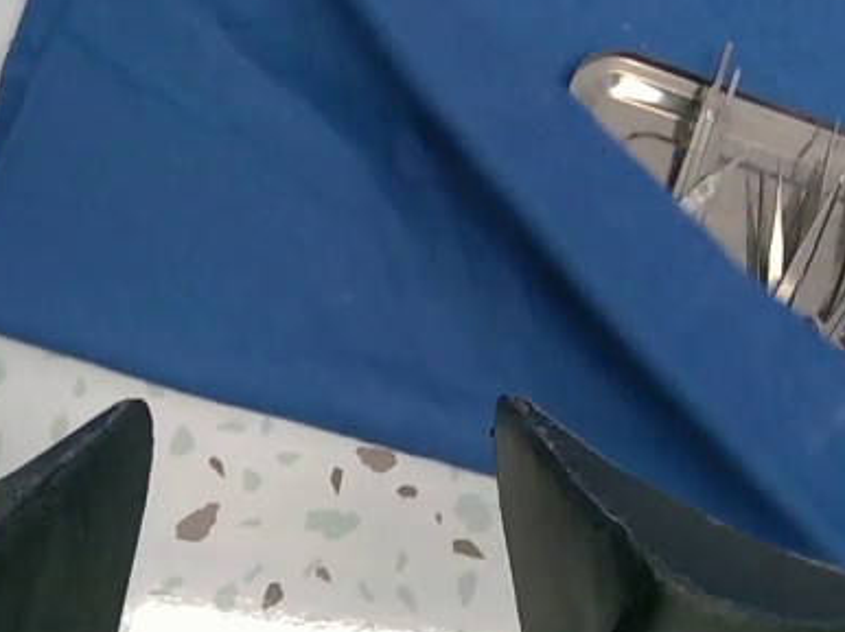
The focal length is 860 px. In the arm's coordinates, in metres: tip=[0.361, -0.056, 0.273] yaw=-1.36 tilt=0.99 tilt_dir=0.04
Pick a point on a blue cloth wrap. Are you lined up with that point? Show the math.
Blue cloth wrap: pixel (270, 154)
Going straight down, the gripper lands at: (210, 388)
Offset right in the picture: about 0.025 m
Offset up in the picture: about 0.112 m
Picture right, in the arm's axes = (cos(yaw), sin(yaw)) = (cos(-1.36), sin(-1.36)) = (0.209, -0.978)
Picture up, in the arm's axes = (-sin(yaw), cos(yaw)) = (0.978, 0.209)
Move = offset right * picture right + offset up * picture up = 0.025 * (0.209, -0.978) + 0.112 * (0.978, 0.209) = (0.115, -0.001) m
Goal = tip + move = (0.361, -0.056) + (0.115, -0.001) = (0.476, -0.057) m
Length of the move = sqrt(0.115^2 + (-0.001)^2) = 0.115 m
Lined up (within 0.02 m)? 0.115 >= 0.02, so no
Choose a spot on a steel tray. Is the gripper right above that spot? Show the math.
Steel tray: pixel (620, 88)
Going straight down, the gripper lands at: (210, 388)
Offset right in the picture: about 0.217 m
Offset up in the picture: about 0.162 m
Picture right, in the arm's axes = (cos(yaw), sin(yaw)) = (cos(-1.36), sin(-1.36)) = (0.209, -0.978)
Picture up, in the arm's axes = (-sin(yaw), cos(yaw)) = (0.978, 0.209)
Move = offset right * picture right + offset up * picture up = 0.217 * (0.209, -0.978) + 0.162 * (0.978, 0.209) = (0.204, -0.178) m
Goal = tip + move = (0.361, -0.056) + (0.204, -0.178) = (0.565, -0.234) m
Length of the move = sqrt(0.204^2 + (-0.178)^2) = 0.271 m
Lined up (within 0.02 m)? 0.271 >= 0.02, so no
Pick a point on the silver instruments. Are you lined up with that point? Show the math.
Silver instruments: pixel (795, 219)
Going straight down, the gripper lands at: (210, 388)
Offset right in the picture: about 0.328 m
Offset up in the picture: about 0.095 m
Picture right, in the arm's axes = (cos(yaw), sin(yaw)) = (cos(-1.36), sin(-1.36)) = (0.209, -0.978)
Picture up, in the arm's axes = (-sin(yaw), cos(yaw)) = (0.978, 0.209)
Move = offset right * picture right + offset up * picture up = 0.328 * (0.209, -0.978) + 0.095 * (0.978, 0.209) = (0.161, -0.301) m
Goal = tip + move = (0.361, -0.056) + (0.161, -0.301) = (0.522, -0.357) m
Length of the move = sqrt(0.161^2 + (-0.301)^2) = 0.341 m
Lined up (within 0.02 m)? 0.341 >= 0.02, so no
